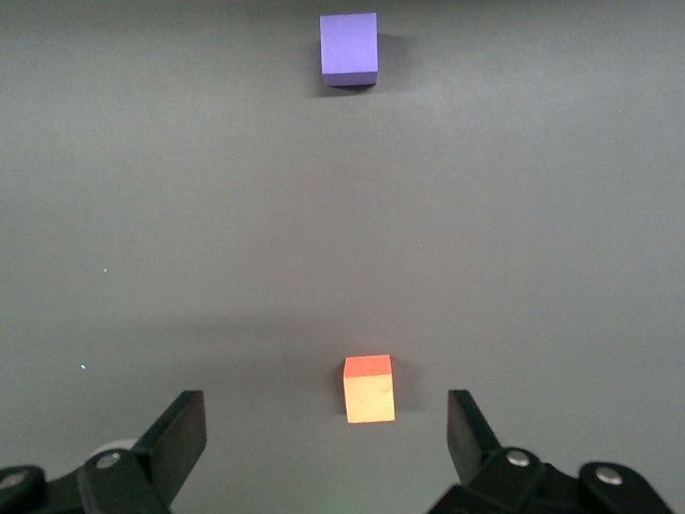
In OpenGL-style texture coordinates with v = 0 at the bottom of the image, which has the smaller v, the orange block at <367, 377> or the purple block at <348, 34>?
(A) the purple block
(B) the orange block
B
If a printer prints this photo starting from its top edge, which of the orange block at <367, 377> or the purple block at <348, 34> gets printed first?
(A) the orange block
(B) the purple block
B
